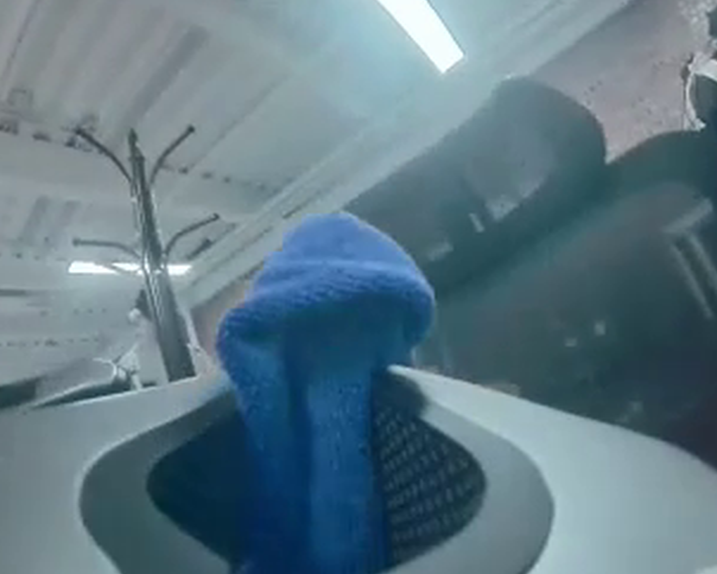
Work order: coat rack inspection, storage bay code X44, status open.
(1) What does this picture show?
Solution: A blue fabric item is bunched up near an opening in a pale surface, with a dark coat rack, a ceiling with bright lights and large dark shapes behind it.
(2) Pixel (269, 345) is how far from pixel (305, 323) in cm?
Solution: 1.1
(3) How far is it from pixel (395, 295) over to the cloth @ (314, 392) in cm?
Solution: 3.4
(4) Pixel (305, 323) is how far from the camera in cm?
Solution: 9.4
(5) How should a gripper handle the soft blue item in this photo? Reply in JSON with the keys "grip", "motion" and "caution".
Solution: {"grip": "pinch a thick fold of the fabric", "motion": "lift slowly and let it hang freely", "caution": "avoid snagging the fabric on nearby edges"}
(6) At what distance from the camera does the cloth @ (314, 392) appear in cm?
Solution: 9.8
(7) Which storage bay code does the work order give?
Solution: Bay code X44
